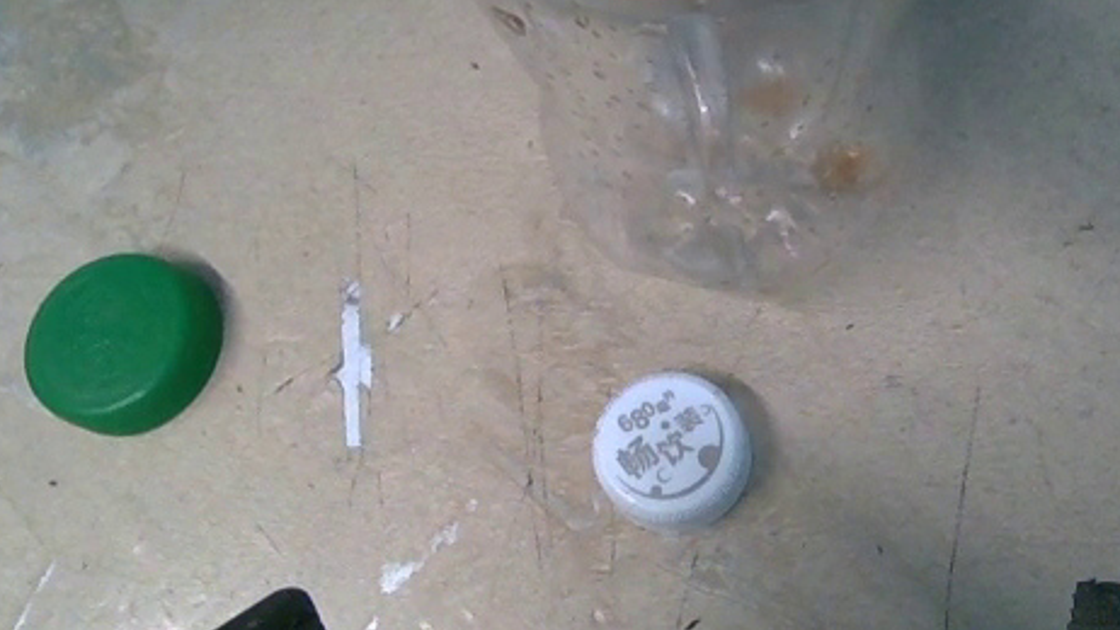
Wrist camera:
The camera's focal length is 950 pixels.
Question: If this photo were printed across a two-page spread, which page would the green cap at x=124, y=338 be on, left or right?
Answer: Left.

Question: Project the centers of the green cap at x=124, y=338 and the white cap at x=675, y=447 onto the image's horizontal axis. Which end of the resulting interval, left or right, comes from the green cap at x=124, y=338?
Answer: Left.

